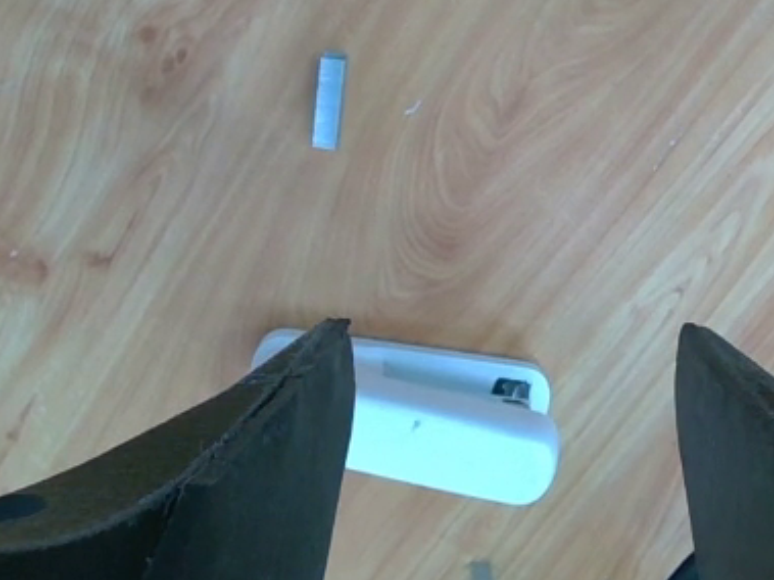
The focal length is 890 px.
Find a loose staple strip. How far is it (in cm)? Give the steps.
Location: (327, 103)
Endpoints: (324, 150), (332, 52)
Apparent size = √((332 - 324)² + (150 - 52)²) = 98 px
Physical size ≈ 3.1 cm
Depth = focal length · physical size / apparent size = 890 · 3.1 / 98 = 28.2 cm
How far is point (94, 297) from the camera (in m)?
0.30
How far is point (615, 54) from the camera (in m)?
0.29
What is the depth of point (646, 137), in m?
0.31
